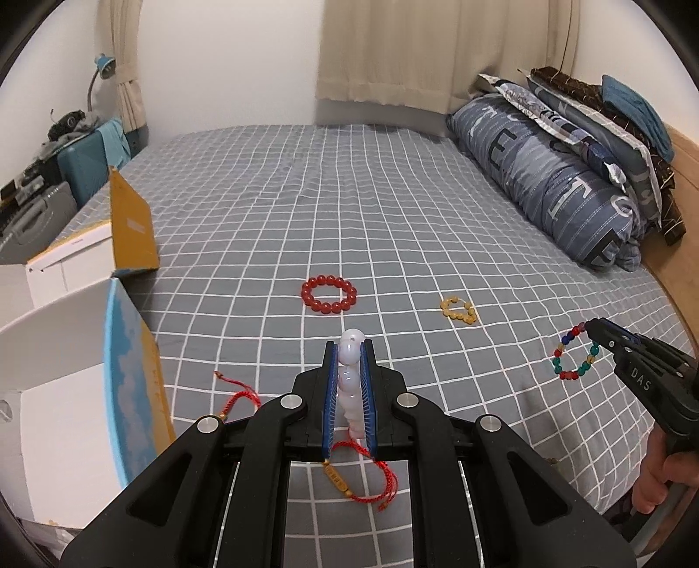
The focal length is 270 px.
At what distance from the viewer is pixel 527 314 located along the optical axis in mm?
367

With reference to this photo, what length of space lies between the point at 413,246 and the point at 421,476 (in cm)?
47.0

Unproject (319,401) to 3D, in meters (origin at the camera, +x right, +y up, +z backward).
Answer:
(-0.009, -0.036, -0.079)

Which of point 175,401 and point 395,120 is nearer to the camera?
point 175,401

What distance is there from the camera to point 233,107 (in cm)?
89.8

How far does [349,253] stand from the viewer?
45.8 cm

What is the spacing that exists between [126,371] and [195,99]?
1.22 meters

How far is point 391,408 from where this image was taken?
74 millimetres

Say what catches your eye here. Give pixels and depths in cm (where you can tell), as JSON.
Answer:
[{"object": "pale pink bead bracelet", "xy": [352, 385]}, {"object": "red bead bracelet", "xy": [329, 294]}, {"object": "bed", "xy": [350, 210], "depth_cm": 58.4}, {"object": "open white box", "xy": [57, 380]}, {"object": "yellow bead bracelet", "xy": [459, 309]}]

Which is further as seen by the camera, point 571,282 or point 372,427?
point 571,282

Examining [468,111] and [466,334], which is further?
[468,111]

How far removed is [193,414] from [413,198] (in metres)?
0.66

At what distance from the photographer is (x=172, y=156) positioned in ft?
2.60

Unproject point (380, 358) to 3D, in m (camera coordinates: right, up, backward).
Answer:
(0.039, -0.084, -0.302)

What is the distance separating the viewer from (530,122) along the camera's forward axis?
61.5 centimetres

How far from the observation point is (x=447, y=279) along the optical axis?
16.55 inches

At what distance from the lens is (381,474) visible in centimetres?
20.5

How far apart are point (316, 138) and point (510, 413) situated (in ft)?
3.36
